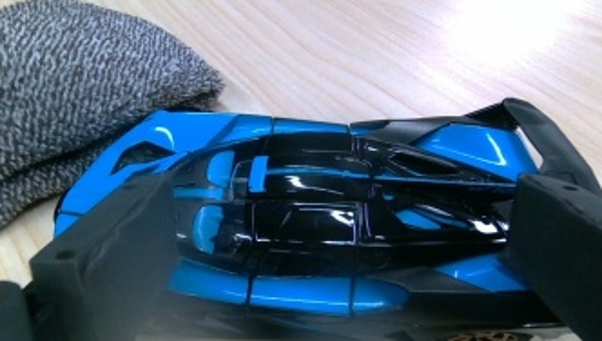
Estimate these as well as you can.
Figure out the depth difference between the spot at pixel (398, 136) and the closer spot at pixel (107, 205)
4.5 cm
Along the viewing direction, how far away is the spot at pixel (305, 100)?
17.1 cm
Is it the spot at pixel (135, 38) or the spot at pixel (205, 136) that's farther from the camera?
the spot at pixel (135, 38)
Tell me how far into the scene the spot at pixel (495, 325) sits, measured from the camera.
8.7 cm
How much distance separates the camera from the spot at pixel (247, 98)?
17.1 cm
